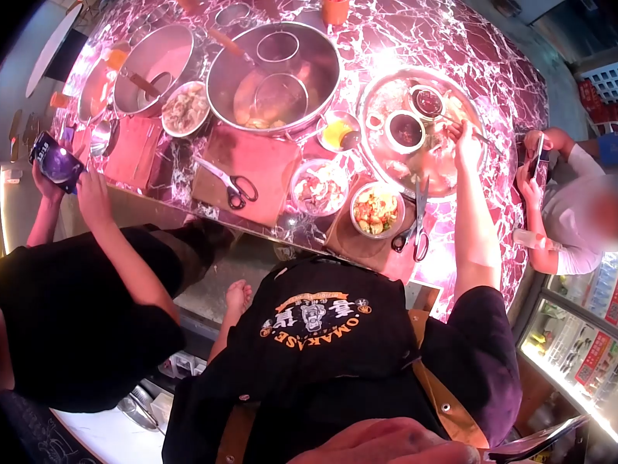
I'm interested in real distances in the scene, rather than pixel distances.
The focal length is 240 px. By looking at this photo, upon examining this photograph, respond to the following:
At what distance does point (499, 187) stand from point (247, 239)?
1387 millimetres

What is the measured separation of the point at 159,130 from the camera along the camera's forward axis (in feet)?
1.99

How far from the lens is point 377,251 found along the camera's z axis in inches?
25.34

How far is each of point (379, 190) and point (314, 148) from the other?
215mm

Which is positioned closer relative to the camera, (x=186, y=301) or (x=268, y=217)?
(x=268, y=217)

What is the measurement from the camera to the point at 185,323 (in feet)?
4.77

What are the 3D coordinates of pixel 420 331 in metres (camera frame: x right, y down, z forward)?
(0.134, 0.121, 0.246)

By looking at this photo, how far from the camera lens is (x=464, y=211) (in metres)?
0.41

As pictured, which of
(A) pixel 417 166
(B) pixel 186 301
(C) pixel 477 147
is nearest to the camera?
(C) pixel 477 147

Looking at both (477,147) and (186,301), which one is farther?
(186,301)

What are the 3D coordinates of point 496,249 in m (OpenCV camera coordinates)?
(0.352, 0.031, 0.343)

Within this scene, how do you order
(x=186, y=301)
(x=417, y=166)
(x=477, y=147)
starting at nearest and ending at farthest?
(x=477, y=147), (x=417, y=166), (x=186, y=301)

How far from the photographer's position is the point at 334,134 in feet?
1.95

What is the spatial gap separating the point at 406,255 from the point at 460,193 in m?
0.26

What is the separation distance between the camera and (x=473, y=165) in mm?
412

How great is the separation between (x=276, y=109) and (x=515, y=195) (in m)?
0.88

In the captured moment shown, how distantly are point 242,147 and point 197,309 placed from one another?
1391 millimetres

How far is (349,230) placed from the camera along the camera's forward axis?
642mm

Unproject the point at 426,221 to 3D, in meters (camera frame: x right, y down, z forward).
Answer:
(0.336, -0.031, 0.618)

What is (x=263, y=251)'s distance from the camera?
147.0 cm

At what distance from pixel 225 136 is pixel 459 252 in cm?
66.0

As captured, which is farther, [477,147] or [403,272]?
[403,272]

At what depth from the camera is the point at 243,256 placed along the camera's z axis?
1.51 m
